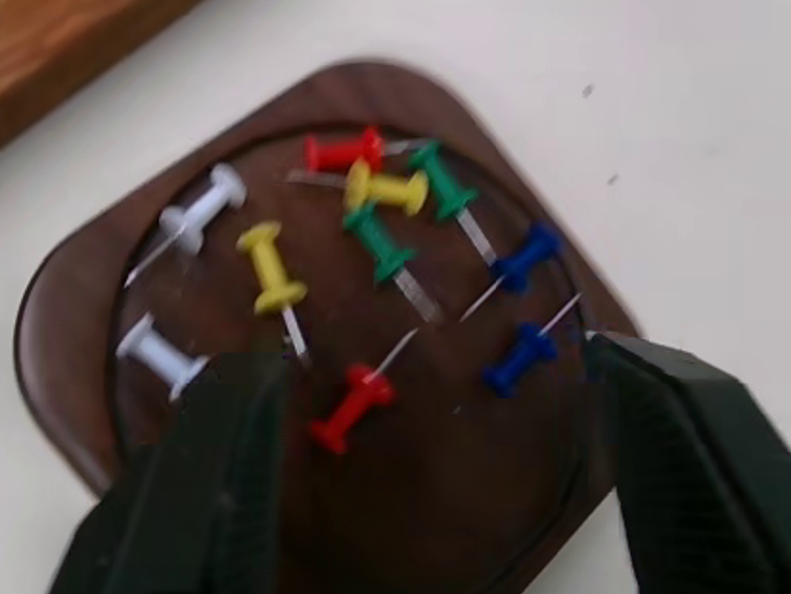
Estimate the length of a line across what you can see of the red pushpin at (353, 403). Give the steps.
Real span ≈ 2.7 cm
Edge pixels: (318, 443), (416, 333)
Apparent span = √((416 - 318)² + (443 - 333)²) = 147 px
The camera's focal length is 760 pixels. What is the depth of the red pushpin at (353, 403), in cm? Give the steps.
Depth = focal length × real span / apparent span = 760 × 2.7 / 147 = 14.0 cm
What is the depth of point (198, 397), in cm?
8.8
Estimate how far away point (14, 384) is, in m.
0.12
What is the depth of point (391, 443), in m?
0.13
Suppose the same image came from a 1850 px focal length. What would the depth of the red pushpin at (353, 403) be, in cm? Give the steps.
Depth = focal length × real span / apparent span = 1850 × 2.7 / 147 = 34.0 cm
